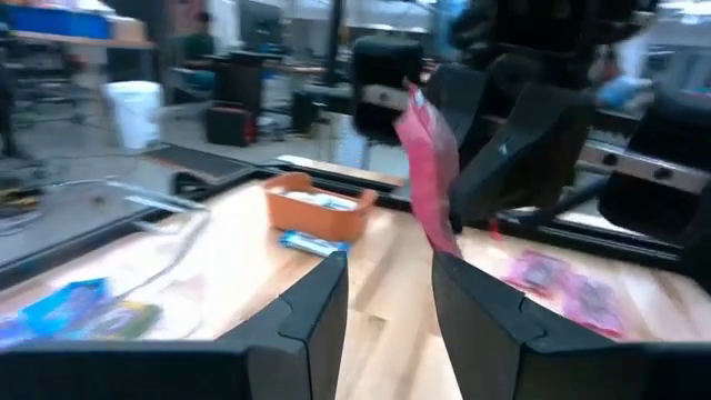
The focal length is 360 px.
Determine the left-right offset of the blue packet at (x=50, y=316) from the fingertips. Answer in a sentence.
It comes to 27.8 centimeters left.

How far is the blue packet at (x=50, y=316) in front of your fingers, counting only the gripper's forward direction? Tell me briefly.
Around 15.9 centimeters forward.

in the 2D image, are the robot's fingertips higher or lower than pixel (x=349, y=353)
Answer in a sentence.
In the 2D image, the robot's fingertips appear higher than pixel (x=349, y=353).

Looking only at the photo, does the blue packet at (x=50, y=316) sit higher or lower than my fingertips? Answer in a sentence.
The blue packet at (x=50, y=316) is lower in the photo.

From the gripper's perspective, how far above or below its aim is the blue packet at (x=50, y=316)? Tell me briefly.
14.2 centimeters down in the tool frame.

